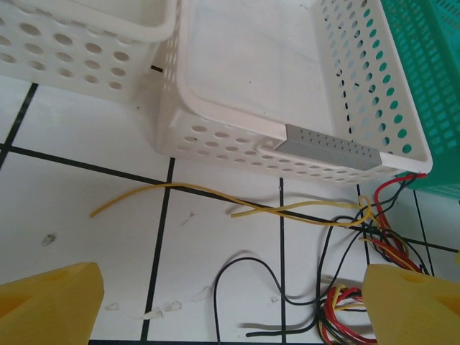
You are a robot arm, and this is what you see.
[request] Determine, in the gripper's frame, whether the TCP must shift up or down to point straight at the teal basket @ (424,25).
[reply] up
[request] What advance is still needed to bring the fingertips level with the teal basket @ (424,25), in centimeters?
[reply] about 28.1 cm
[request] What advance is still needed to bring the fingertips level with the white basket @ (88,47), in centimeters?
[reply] about 9.8 cm
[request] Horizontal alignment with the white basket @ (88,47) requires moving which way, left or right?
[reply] left
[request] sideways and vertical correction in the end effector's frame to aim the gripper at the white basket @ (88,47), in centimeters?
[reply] left 7.8 cm, then up 6.6 cm
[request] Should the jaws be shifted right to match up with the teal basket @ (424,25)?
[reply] yes
